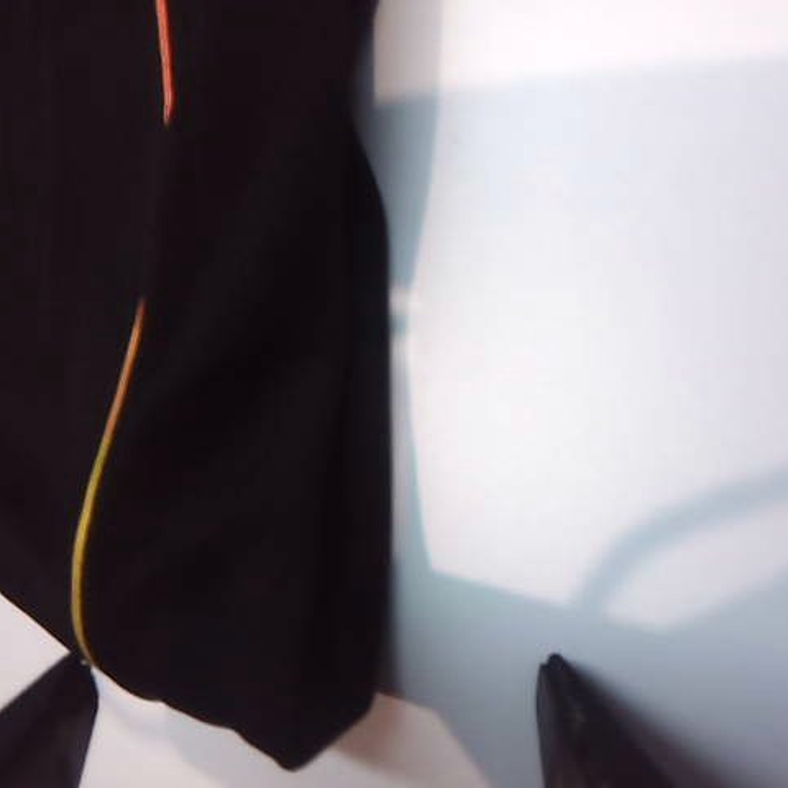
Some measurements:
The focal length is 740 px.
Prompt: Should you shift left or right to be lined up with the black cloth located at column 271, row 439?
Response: left

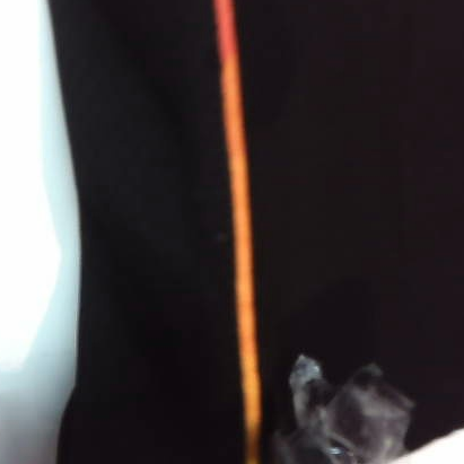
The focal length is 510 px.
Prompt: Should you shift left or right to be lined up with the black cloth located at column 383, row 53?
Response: right

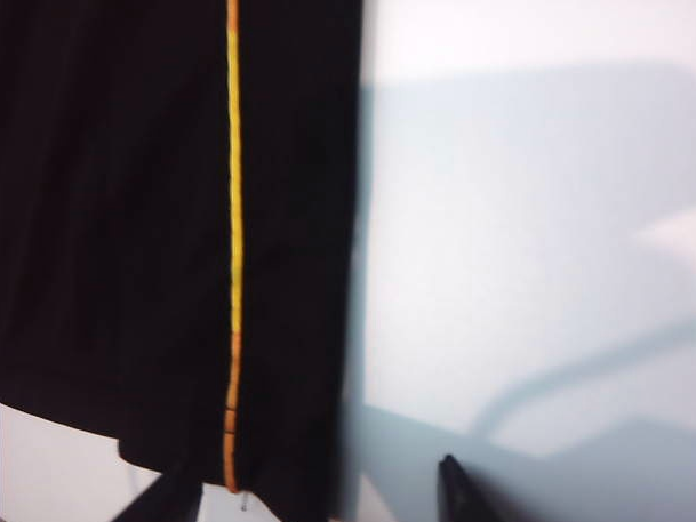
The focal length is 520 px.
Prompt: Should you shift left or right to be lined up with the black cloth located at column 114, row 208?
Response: left

